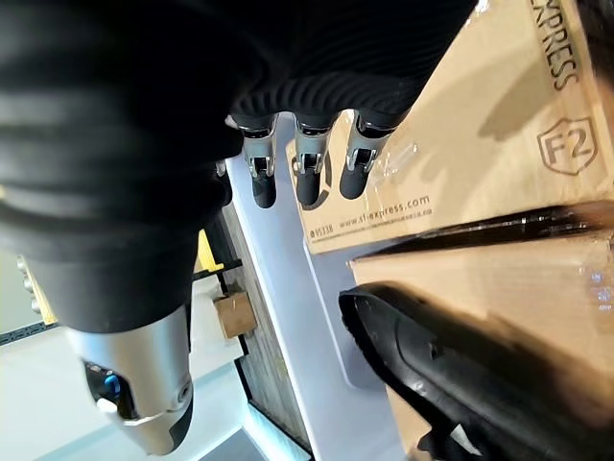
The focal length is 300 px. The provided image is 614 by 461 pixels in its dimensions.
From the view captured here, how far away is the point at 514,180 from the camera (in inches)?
7.42

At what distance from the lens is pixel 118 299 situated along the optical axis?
60 millimetres

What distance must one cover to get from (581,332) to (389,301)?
0.155m

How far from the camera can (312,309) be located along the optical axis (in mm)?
439

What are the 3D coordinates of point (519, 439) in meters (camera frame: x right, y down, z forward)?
(0.185, 0.158, 0.246)

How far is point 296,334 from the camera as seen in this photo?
1.426 ft

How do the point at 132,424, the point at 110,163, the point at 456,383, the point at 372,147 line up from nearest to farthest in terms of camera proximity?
the point at 110,163 → the point at 132,424 → the point at 372,147 → the point at 456,383

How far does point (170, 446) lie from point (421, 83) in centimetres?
12.1

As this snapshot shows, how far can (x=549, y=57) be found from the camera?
0.161 m

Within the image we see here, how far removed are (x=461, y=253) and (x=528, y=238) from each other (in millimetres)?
52

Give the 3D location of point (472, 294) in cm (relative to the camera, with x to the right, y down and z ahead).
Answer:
(16.2, 4.4, 27.4)

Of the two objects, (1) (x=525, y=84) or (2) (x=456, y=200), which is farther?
(2) (x=456, y=200)

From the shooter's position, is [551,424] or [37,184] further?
[551,424]

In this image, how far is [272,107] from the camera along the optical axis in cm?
8.3

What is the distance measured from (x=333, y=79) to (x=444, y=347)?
0.975ft

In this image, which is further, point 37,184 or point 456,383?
point 456,383

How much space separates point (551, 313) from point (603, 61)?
16.6 centimetres

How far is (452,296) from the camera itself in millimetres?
291

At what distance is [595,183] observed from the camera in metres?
0.160

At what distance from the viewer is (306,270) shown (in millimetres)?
434

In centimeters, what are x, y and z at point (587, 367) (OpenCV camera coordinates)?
(21.2, 8.8, 21.6)

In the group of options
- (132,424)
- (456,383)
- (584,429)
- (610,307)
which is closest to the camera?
(132,424)

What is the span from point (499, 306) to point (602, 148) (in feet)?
0.477
